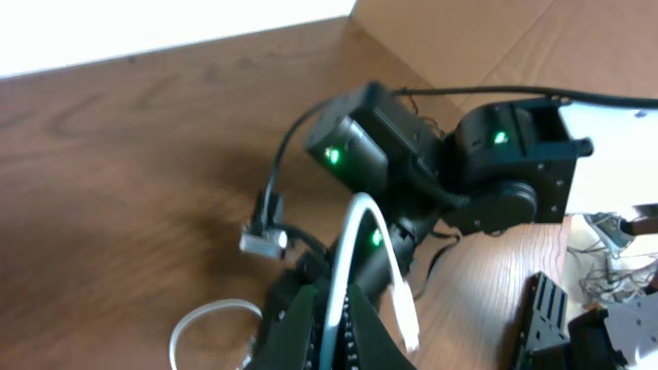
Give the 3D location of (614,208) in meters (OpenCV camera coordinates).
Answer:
(0.169, 0.014, 0.198)

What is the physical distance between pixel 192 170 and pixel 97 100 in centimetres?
16.3

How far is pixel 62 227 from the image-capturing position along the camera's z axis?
0.343 meters

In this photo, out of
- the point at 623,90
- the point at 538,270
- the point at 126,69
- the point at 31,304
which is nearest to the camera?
the point at 31,304

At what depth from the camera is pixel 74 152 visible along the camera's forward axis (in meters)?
0.394

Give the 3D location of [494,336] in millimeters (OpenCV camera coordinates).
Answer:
(243, 226, 496)

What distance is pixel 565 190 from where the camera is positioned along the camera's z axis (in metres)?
0.194

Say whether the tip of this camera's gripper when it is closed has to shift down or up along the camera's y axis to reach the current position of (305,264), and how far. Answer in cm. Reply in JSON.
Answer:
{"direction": "down", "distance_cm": 2.1}

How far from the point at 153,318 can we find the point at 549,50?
892 millimetres

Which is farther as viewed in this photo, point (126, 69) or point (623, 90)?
point (623, 90)

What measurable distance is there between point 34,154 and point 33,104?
0.081 m

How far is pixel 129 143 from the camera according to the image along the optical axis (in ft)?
1.417

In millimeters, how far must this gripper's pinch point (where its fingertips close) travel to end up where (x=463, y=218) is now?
148

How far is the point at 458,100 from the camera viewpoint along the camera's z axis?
2.952 feet

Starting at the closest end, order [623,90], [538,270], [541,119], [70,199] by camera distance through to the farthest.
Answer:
[541,119]
[70,199]
[538,270]
[623,90]

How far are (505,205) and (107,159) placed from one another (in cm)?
43.5

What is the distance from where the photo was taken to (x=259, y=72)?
638 millimetres

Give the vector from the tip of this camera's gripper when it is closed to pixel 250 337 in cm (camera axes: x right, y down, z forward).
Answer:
(-8.6, 12.9, 26.1)

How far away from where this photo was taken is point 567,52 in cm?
72.4

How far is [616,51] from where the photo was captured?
2.225 ft

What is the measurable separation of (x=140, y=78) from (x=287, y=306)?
1.517 ft

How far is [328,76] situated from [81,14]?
1.438ft

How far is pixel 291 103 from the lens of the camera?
0.621 meters

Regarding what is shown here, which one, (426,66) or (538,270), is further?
(426,66)

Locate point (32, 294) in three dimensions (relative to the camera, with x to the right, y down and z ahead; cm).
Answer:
(-27.3, 9.9, 30.1)

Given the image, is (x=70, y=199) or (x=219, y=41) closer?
(x=70, y=199)

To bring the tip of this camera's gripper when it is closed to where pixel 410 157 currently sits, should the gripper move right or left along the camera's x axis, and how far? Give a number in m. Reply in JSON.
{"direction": "right", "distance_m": 0.053}
